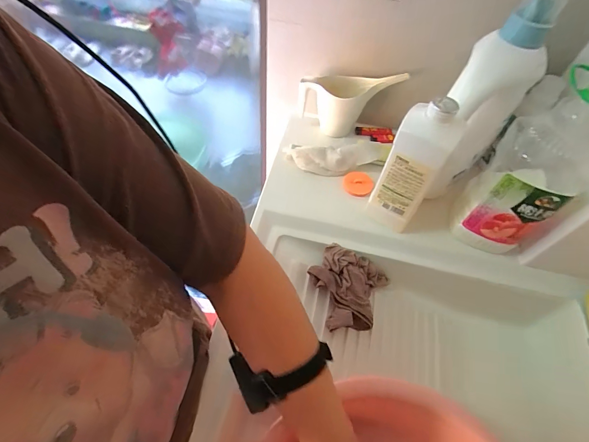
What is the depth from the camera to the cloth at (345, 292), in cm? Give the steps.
Edge pixels: (332, 243), (332, 331)
Actual size parallel to the image plane ≈ 14.7 cm
Size in pixels = 331 − 243 = 88 px
Focal length ≈ 330 px
Depth = focal length × actual size ÷ size in pixels = 330 × 14.7 ÷ 88 = 55.1 cm
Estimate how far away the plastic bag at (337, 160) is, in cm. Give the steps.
Edge pixels: (286, 154), (391, 146)
Actual size parallel to the image plane ≈ 21.0 cm
Size in pixels = √((391 − 286)² + (154 − 146)²) = 105 px
Depth = focal length × actual size ÷ size in pixels = 330 × 21.0 ÷ 105 = 66.0 cm
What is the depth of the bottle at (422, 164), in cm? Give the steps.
Edge pixels: (451, 98), (376, 220)
Actual size parallel to the image plane ≈ 22.6 cm
Size in pixels = √((451 − 376)² + (220 − 98)²) = 143 px
Depth = focal length × actual size ÷ size in pixels = 330 × 22.6 ÷ 143 = 52.2 cm
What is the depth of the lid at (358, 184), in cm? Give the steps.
Edge pixels: (342, 184), (374, 184)
Actual size parallel to the image plane ≈ 6.1 cm
Size in pixels = 374 − 342 = 32 px
Depth = focal length × actual size ÷ size in pixels = 330 × 6.1 ÷ 32 = 62.9 cm
